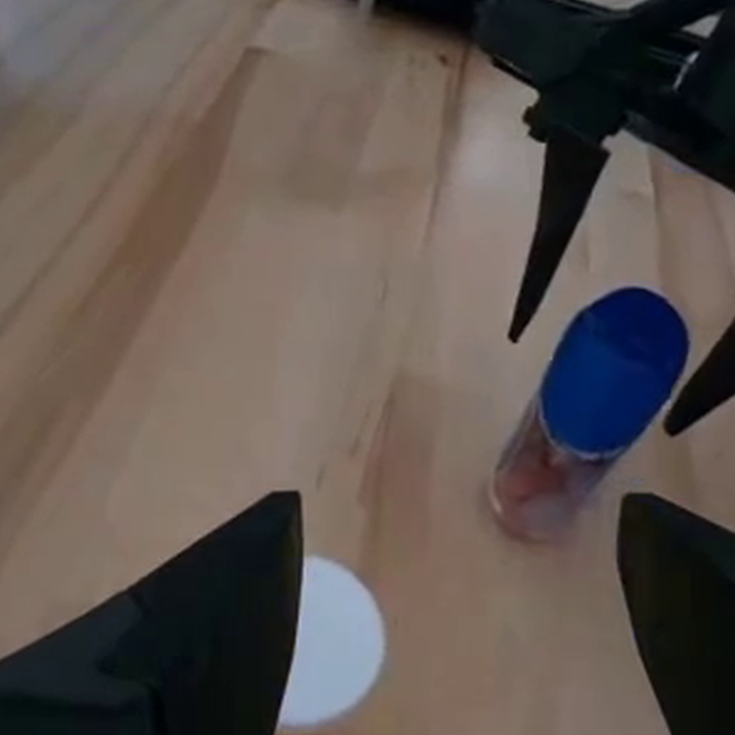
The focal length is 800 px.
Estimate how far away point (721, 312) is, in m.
0.444
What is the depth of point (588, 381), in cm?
25.9
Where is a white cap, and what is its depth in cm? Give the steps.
Location: (336, 662)
Endpoints: (324, 727), (350, 574)
Span in the image = √((350 − 324)² + (727 − 574)²) = 155 px
Physical span ≈ 3.8 cm
Depth = focal length × physical span / span in the image = 800 × 3.8 / 155 = 19.6 cm
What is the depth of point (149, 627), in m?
0.067
